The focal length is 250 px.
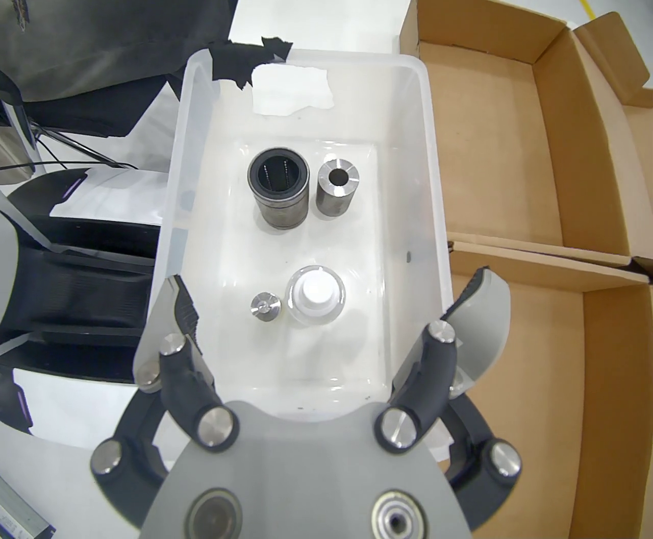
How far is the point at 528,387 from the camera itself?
239 mm

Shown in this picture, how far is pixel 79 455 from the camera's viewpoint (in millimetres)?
479

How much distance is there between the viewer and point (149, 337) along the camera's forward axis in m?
0.088

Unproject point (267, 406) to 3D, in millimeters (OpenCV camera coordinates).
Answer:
(-51, 141, 231)

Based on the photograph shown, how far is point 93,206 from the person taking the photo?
1.588ft

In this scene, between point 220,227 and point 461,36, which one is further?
point 461,36

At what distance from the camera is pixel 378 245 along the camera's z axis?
26.7 cm

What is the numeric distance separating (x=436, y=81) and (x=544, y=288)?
0.952 ft

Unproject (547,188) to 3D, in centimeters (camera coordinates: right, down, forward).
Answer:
(28.4, -8.9, 28.6)

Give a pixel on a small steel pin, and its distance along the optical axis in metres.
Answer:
(266, 307), 0.219 metres

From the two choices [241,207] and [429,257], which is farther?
[241,207]

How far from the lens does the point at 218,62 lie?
19.7cm

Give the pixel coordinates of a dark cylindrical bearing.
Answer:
(278, 187)

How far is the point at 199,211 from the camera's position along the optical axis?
0.264m

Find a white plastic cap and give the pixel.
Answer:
(315, 297)

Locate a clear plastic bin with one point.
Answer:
[430, 168]

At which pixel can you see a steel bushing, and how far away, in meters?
[337,187], 0.222 meters

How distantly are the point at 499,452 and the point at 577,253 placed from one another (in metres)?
0.233

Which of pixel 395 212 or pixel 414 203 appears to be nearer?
pixel 414 203

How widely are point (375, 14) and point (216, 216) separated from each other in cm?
37.9

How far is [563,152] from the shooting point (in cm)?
27.9

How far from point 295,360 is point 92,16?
0.581 meters
